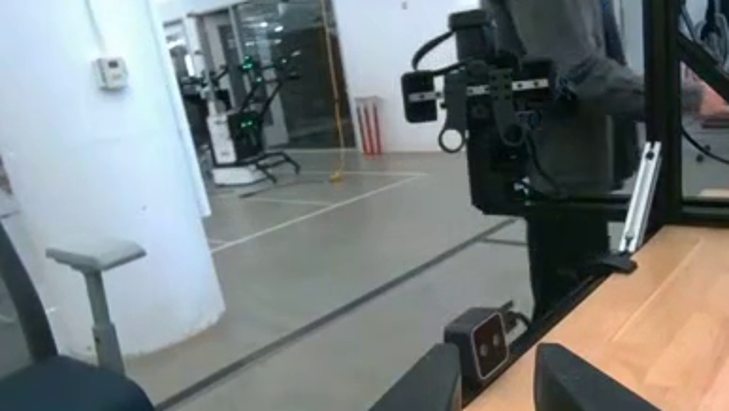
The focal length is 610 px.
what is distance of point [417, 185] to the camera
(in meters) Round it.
5.1

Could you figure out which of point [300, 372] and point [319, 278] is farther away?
point [319, 278]

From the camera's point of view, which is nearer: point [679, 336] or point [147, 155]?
point [679, 336]

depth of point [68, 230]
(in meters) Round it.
2.6

